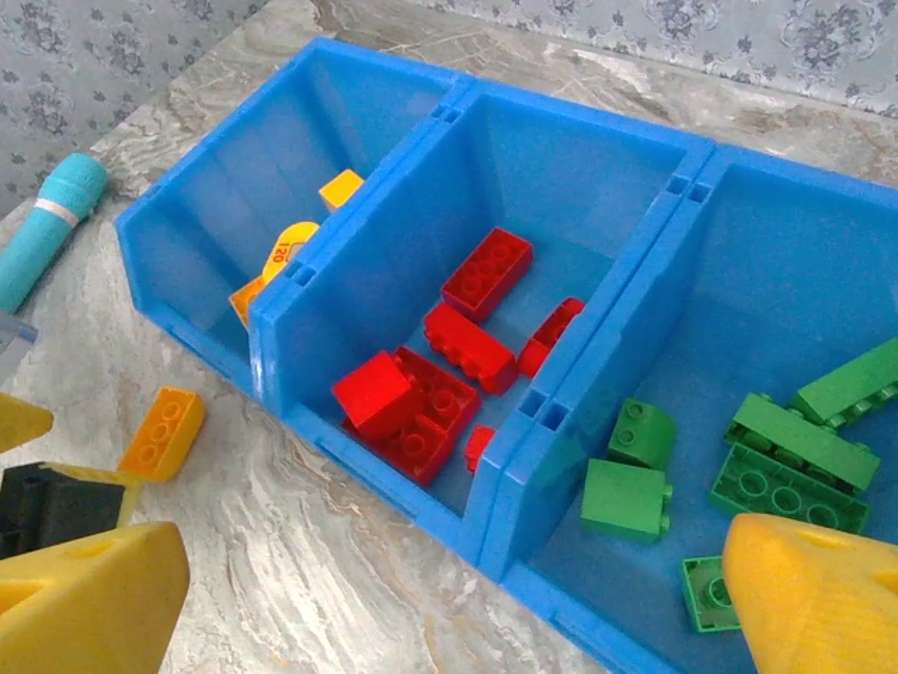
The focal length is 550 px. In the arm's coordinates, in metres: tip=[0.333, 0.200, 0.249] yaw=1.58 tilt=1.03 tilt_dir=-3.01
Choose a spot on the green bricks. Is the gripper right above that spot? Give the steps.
Green bricks: at (786, 472)
Going straight down, the gripper lands at: (545, 644)
Gap right in the image ≈ 0.131 m
Gap up in the image ≈ 0.071 m
Image right, in the arm's axes = (cos(yaw), sin(yaw)) = (cos(1.58), sin(1.58)) = (-0.009, 1.000)
Image up, in the arm's axes = (-sin(yaw), cos(yaw)) = (-1.000, -0.009)
Move = gap right × image right + gap up × image up = 0.131 × (-0.009, 1.000) + 0.071 × (-1.000, -0.009) = (-0.072, 0.130) m
Goal = tip + move = (0.333, 0.200) + (-0.072, 0.130) = (0.261, 0.330) m
Distance to move = √((-0.072)² + 0.130²) = 0.149 m
Lined up (within 0.02 m)? 0.149 ≥ 0.02, so no
